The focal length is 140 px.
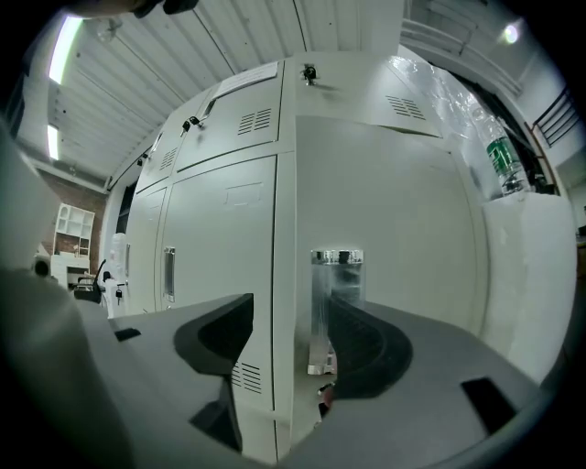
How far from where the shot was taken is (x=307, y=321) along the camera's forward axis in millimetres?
147

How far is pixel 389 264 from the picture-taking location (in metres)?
0.137

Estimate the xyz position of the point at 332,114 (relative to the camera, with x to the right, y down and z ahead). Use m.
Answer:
(0.063, -0.184, 0.175)

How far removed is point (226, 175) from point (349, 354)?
272mm

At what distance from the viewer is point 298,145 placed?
19.2cm

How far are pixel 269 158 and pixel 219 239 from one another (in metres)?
0.148

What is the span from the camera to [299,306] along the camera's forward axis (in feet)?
0.502

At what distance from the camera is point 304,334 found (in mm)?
145

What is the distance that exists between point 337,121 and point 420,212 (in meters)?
0.178

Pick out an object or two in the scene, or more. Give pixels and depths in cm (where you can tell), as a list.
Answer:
- green-labelled bottle (500,162)
- locker door (403,230): 13.9 cm

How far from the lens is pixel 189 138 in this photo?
0.282 metres

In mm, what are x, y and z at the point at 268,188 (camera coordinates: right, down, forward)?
(-34, -61, 191)

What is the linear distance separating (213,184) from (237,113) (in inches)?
7.57

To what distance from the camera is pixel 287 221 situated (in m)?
0.176

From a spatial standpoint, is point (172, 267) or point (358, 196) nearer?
point (358, 196)

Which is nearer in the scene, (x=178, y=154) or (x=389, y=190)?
(x=389, y=190)

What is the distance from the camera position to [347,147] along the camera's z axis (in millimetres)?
173

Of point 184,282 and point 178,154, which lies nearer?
point 184,282
